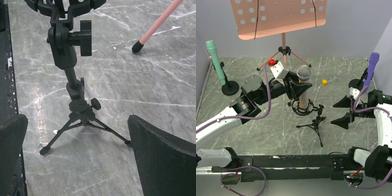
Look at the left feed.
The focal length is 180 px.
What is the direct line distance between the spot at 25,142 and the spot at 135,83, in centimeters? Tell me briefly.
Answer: Taking depth into account, the spot at 25,142 and the spot at 135,83 are 26.4 cm apart.
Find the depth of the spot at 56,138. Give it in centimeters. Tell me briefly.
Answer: Looking through the camera, the spot at 56,138 is about 32.1 cm away.
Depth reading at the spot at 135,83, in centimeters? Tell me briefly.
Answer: The z-distance from the camera to the spot at 135,83 is 39.7 cm.
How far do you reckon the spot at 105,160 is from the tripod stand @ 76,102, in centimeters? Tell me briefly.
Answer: The estimated distance from the tripod stand @ 76,102 to the spot at 105,160 is 16.2 cm.
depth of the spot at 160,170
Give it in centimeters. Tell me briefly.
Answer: From the lens, the spot at 160,170 is about 9.1 cm away.
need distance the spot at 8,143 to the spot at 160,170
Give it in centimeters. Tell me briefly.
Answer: Measured point to point, the spot at 8,143 and the spot at 160,170 are 9.2 cm apart.
